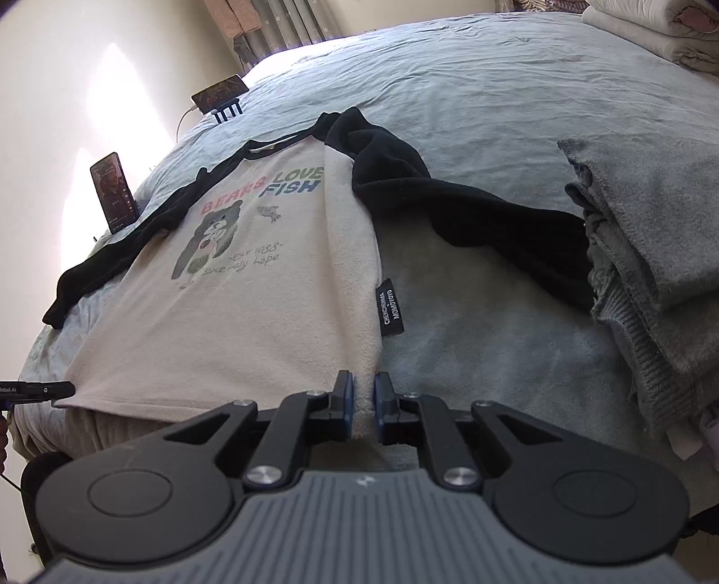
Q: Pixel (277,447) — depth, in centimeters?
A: 6.5
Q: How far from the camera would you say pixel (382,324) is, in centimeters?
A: 17.3
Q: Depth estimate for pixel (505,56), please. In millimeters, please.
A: 536
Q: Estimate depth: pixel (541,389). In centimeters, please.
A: 16.6
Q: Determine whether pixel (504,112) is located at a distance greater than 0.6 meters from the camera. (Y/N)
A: N
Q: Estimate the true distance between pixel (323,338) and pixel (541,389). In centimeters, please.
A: 13.1
